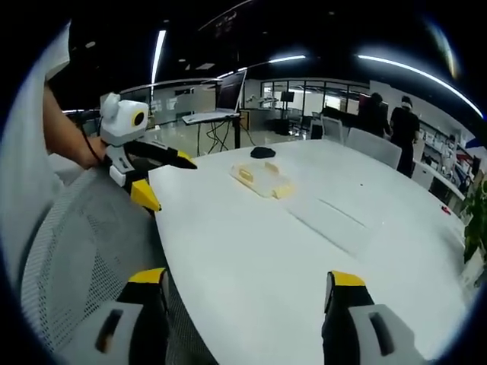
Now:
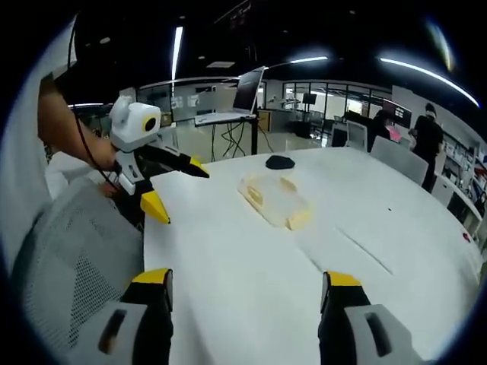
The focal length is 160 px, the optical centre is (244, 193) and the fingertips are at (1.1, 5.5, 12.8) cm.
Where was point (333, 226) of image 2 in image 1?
[313, 196]
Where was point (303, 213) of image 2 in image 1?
[286, 187]
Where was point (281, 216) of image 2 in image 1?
[269, 189]
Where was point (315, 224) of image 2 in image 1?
[297, 195]
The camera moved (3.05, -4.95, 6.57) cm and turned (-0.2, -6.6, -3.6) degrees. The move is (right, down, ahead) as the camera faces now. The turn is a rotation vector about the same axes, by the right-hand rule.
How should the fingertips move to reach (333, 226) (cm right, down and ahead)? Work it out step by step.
Same point in image 1: (313, 196)
Lens distortion: too large to triangulate
Depth by eye: about 28.7 cm
Right of the camera: about 18.2 cm
Down from the camera: about 6.9 cm
Offset = (right, down, depth) - fingertips = (18.2, 6.9, 28.7) - (1.1, 5.5, 12.8) = (17.1, 1.4, 15.9) cm
Would the fingertips close on that exact spot? no
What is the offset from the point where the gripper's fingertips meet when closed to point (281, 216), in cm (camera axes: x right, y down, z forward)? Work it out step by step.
Same point in image 1: (269, 189)
Lens distortion: small
With the camera's turn undone = (269, 189) rotated by (0.2, 6.6, 3.6) degrees = (289, 191)
Shift in y = 191 - 216 = -25 px
Pixels from centre = 191 - 193 = -2 px
Depth = (focal length * move down - pixels from centre * move ahead) / shift = (160 * (-4.95) - (-2) * 6.57) / (-25) = (-792 - (-13.14)) / (-25) = -778.86 / (-25) = 31.2 cm
Right of the camera: about 7.4 cm
Down from the camera: about 4.6 cm
Offset = (right, down, depth) - fingertips = (7.4, 4.6, 31.2) - (1.1, 5.5, 12.8) = (6.3, -0.9, 18.4) cm
Would the fingertips close on that exact spot? no
